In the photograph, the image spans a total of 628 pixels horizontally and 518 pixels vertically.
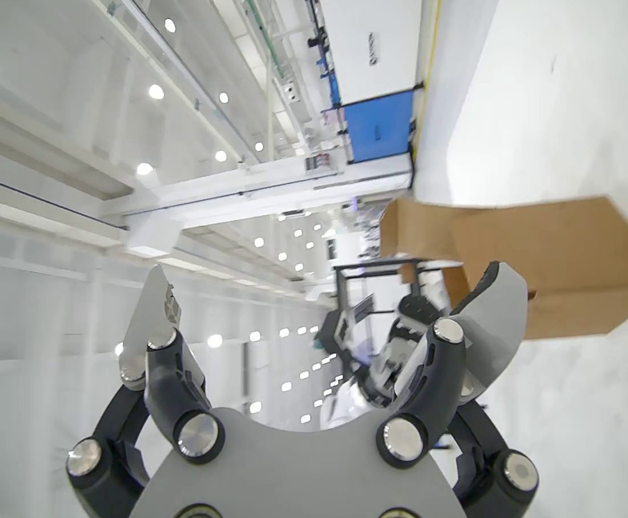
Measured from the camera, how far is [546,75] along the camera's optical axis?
0.729ft

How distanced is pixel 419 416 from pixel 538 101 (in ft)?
1.045

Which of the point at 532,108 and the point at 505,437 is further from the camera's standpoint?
the point at 505,437

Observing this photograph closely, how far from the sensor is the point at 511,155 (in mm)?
312

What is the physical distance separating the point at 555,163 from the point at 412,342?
25.9 cm

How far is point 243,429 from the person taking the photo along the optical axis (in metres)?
0.061

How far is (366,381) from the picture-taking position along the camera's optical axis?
40.2 centimetres

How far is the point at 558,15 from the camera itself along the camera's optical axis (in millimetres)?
189

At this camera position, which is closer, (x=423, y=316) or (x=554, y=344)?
(x=554, y=344)

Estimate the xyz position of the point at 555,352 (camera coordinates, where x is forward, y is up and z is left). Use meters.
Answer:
(0.274, -0.099, -0.249)

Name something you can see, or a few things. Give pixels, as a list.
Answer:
- carton (556, 264)

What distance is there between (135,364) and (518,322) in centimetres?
11.2

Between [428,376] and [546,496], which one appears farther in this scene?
[546,496]

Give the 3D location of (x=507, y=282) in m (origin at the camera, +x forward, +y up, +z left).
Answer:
(0.083, -0.008, -0.059)

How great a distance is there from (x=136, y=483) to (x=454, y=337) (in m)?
0.085

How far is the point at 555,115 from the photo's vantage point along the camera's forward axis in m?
0.223

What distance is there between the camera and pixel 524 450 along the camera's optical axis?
0.366m

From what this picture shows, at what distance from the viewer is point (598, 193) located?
0.190 meters
